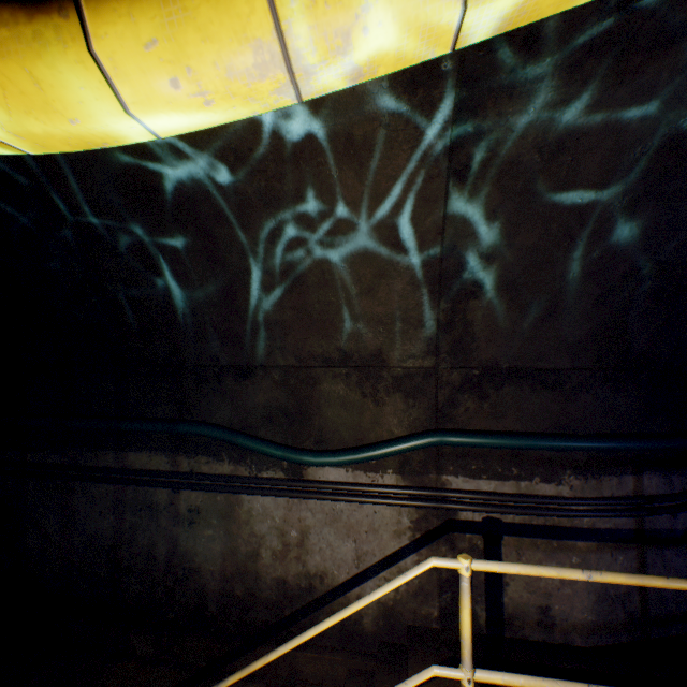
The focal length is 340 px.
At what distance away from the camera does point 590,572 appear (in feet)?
5.32

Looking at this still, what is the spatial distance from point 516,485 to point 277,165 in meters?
3.20

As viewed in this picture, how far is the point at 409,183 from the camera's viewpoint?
2.39m

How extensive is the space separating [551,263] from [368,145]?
5.36 feet

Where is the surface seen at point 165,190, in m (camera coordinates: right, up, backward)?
(-1.36, 1.17, -2.63)

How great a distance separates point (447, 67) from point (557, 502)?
3.22m

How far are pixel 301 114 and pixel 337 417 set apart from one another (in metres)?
2.40

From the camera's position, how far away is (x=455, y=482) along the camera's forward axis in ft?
10.0

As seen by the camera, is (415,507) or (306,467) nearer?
(415,507)

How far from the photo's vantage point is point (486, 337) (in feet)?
9.69

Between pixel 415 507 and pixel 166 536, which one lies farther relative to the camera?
pixel 166 536

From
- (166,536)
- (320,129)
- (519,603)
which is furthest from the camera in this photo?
(166,536)

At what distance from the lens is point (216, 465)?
11.3 feet

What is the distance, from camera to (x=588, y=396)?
2.92 metres

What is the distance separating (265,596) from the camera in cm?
324

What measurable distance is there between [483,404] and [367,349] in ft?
3.71

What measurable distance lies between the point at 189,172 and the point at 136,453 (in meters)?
2.83

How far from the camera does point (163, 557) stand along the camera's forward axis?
3.44 m

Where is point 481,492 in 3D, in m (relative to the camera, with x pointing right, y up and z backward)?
(1.21, -1.30, -3.01)

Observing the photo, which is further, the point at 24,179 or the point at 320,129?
the point at 24,179

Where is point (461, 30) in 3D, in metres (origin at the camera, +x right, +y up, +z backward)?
(0.34, 0.91, -0.99)

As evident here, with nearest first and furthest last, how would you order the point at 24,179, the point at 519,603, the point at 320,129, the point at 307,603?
the point at 320,129 → the point at 24,179 → the point at 519,603 → the point at 307,603

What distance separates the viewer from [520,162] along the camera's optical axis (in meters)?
2.22
